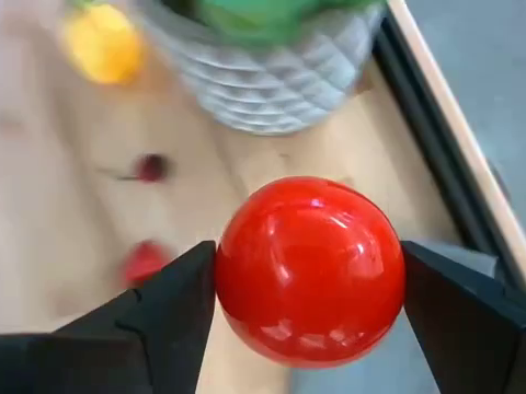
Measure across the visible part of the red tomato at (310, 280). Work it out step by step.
Real size ≈ 5.0 cm
Edges: (310, 177), (310, 367)
Size in the image = 367 − 177 = 190 px
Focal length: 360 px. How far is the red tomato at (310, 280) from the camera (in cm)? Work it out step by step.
Depth = focal length × real size / size in the image = 360 × 5.0 / 190 = 9.5 cm
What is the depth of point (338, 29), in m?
0.147
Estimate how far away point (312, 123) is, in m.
0.252
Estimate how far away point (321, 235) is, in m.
0.089
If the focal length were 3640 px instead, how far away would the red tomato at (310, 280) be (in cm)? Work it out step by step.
Depth = focal length × real size / size in the image = 3640 × 5.0 / 190 = 95.8 cm
